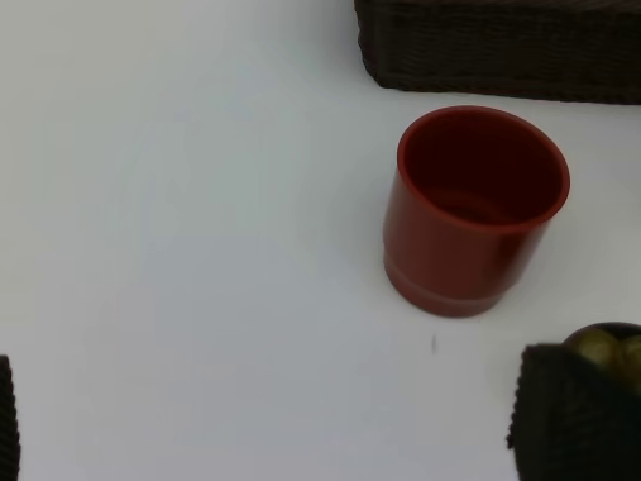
Input: What's the approach-axis offset to the cup located at (477, 206) from the fingertips?
Output: Approximately 29.2 cm.
Input: 40 cm forward along the gripper axis — would that still leave it short of the mangosteen located at (611, 348)? Yes or no?
Output: No.
Input: Tell me which way, left or right, the TCP should go for the cup located at (477, 206).
Output: Right.
Input: Is the mangosteen located at (611, 348) right of the gripper or left of it?
Output: Right.
